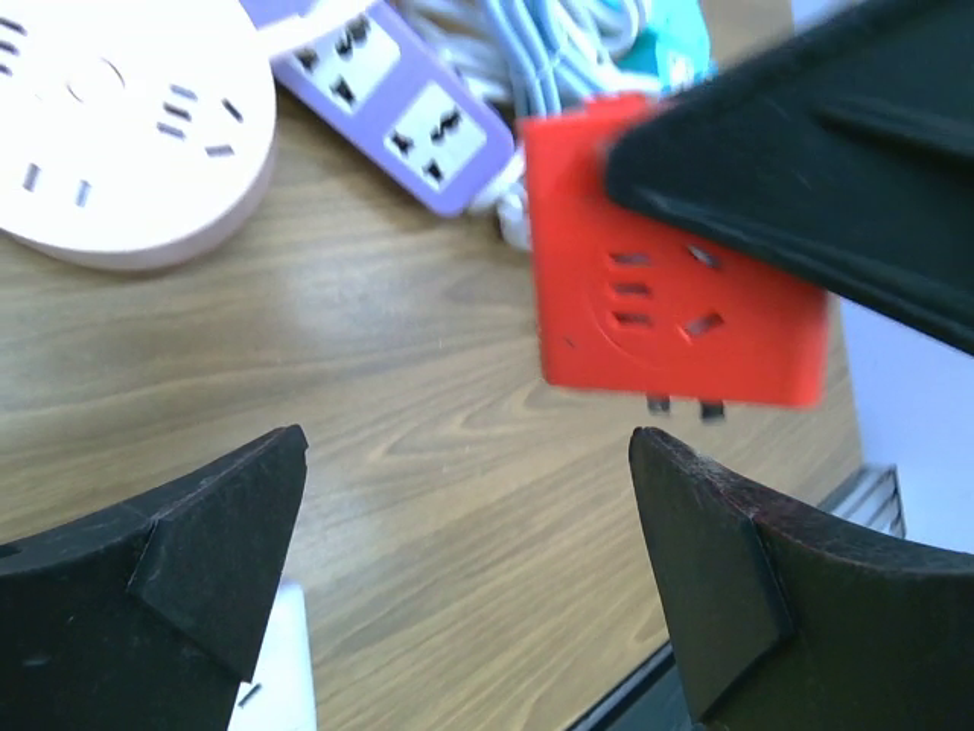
1. how far r the fingers from the white plug at x=276, y=701
[cm] A rough figure will do. Leave out the unit.
11
